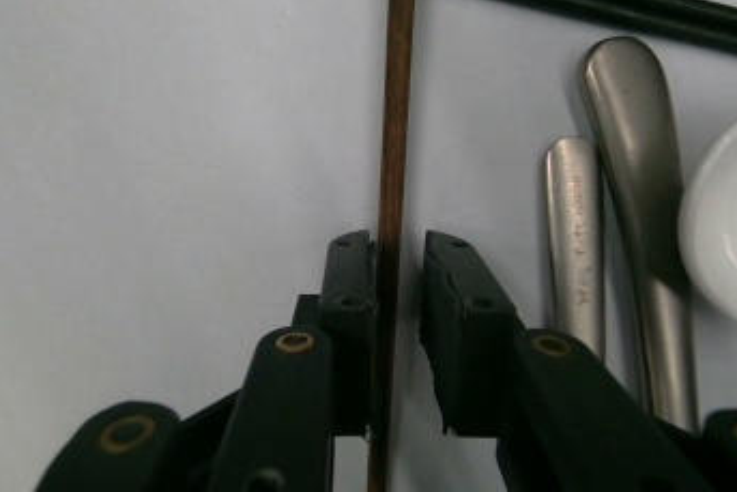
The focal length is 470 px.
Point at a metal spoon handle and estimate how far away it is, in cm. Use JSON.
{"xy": [626, 93], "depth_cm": 10.0}
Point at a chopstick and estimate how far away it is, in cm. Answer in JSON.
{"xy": [733, 31], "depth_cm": 10.3}
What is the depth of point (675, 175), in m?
0.101
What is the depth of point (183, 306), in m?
0.110
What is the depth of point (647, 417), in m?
0.053
